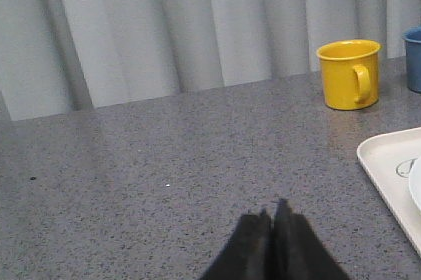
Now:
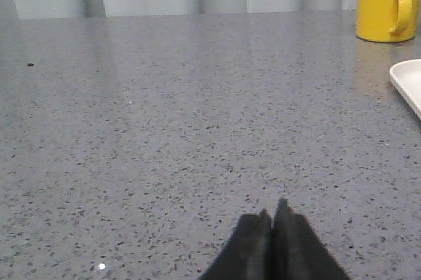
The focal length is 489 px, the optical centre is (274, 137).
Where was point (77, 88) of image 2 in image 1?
[80, 201]
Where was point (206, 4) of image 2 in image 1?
[185, 83]
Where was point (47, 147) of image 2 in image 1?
[64, 275]
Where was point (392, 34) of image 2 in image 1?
[357, 103]
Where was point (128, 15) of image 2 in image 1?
[114, 103]
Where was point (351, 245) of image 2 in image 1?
out of view
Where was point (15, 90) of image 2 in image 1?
[24, 210]
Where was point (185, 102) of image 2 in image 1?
[179, 205]
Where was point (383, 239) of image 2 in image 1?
out of view
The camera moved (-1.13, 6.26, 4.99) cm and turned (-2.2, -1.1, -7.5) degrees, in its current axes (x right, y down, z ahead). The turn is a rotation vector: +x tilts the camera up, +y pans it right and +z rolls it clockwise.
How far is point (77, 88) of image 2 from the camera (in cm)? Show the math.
Match in image 1: (80, 201)
Lens distortion: small
Corrected for the turn = (80, 201) rotated by (2.2, 1.1, 7.5) degrees = (86, 157)
Parallax in y = 157 - 88 = 69 px
Pixels from centre = 157 - 137 = 20 px
Depth = (focal length * move down - pixels from centre * move ahead) / parallax = (489 * 6.26 - 20 * 4.99) / 69 = (3061.14 - 99.8) / 69 = 2961.34 / 69 = 42.9 cm
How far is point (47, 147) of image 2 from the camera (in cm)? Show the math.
Match in image 1: (64, 275)
Lens distortion: small
Corrected for the turn = (64, 275) rotated by (2.2, 1.1, 7.5) degrees = (62, 227)
Parallax in y = 227 - 147 = 80 px
Pixels from centre = 227 - 137 = 90 px
Depth = (focal length * move down - pixels from centre * move ahead) / parallax = (489 * 6.26 - 90 * 4.99) / 80 = (3061.14 - 449.1) / 80 = 2612.04 / 80 = 32.7 cm
